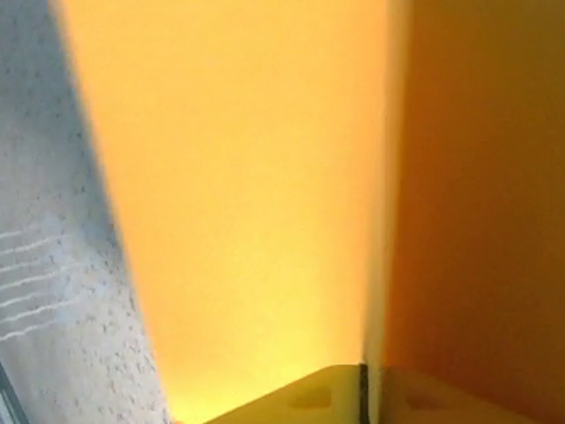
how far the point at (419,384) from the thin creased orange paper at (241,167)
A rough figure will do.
About 0.05 m.

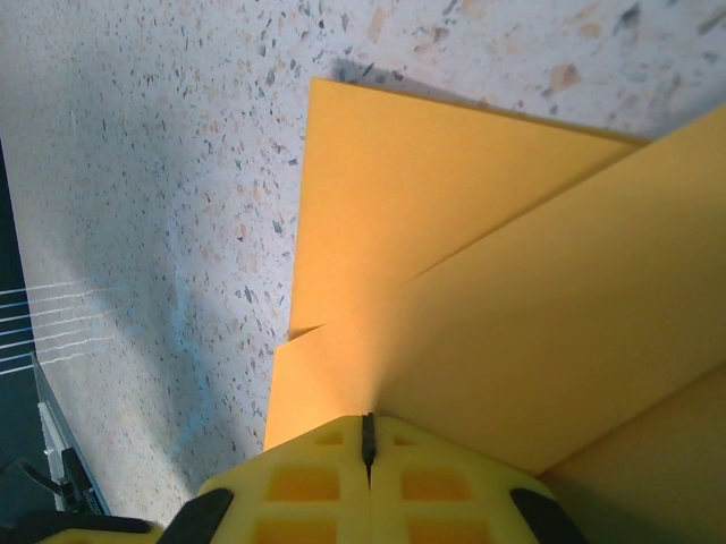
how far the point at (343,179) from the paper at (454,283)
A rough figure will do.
About 0.03 m.

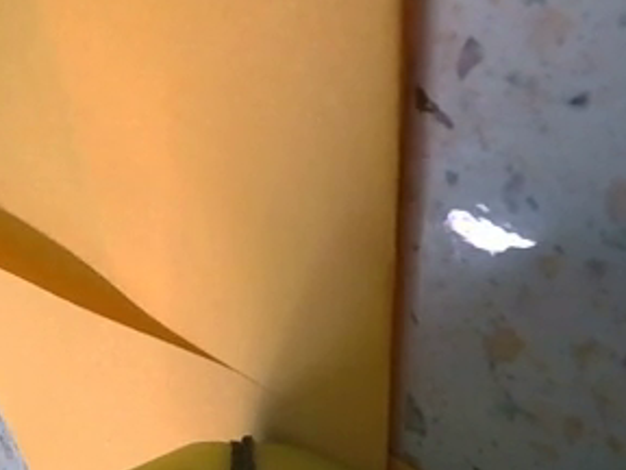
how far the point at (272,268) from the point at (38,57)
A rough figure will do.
About 0.04 m.

